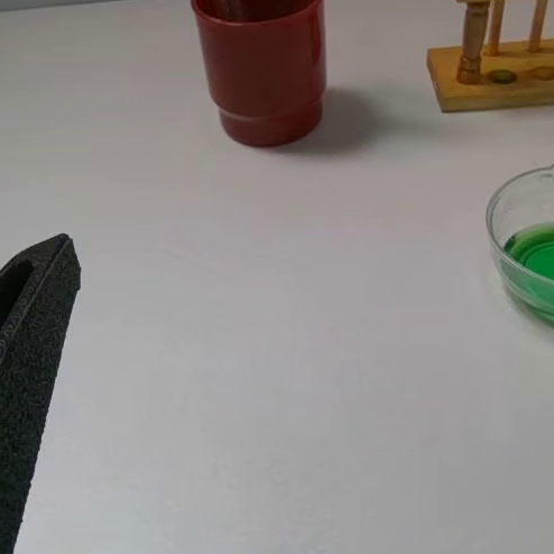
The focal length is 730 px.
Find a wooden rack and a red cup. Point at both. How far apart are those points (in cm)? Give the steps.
Wooden rack: at (492, 74), depth ≈ 50.0 cm
Red cup: at (264, 48), depth ≈ 43.3 cm
Difference across the image ≈ 15.5 cm
Depth difference = 50.0 - 43.3 = 6.7 cm
Total distance = sqrt(difference across the image^2 + depth difference^2) = sqrt(15.5^2 + 6.7^2) = 16.9 cm
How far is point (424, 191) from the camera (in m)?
0.43
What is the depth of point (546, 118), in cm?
47.5
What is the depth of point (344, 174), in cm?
45.1
